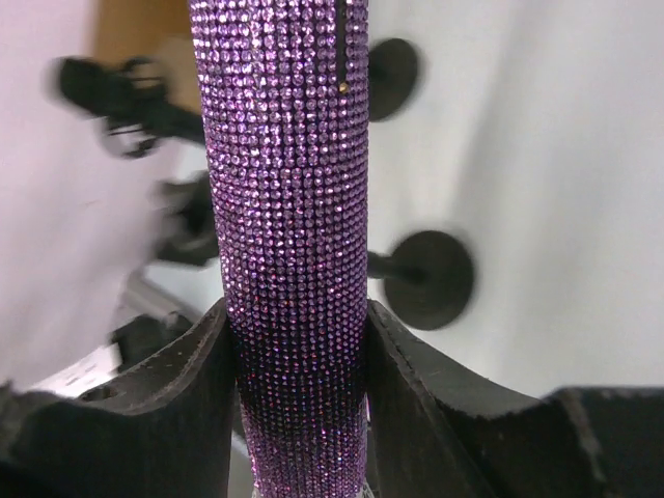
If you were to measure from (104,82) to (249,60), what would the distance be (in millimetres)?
364

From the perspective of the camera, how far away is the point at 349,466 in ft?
0.42

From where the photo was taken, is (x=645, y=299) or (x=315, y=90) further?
(x=645, y=299)

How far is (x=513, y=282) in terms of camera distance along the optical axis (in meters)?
0.44

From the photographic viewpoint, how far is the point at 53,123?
0.72 meters

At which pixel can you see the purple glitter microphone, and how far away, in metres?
[292, 187], 0.092 metres

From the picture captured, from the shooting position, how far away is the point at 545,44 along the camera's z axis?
18.19 inches

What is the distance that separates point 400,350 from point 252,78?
6.2 cm

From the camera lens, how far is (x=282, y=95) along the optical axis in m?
0.09

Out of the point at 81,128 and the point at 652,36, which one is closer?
the point at 652,36

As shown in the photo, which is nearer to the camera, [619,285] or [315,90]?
[315,90]

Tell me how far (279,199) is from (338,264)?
0.069 feet

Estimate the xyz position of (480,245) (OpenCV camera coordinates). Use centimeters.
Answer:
(15.2, -0.4, 46.9)

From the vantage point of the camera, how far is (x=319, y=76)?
3.37 inches

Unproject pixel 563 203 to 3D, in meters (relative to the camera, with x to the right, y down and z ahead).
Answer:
(0.216, -0.042, 0.429)

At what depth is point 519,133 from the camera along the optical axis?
1.521ft

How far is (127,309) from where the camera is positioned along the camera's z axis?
861mm

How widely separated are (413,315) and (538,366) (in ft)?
0.42
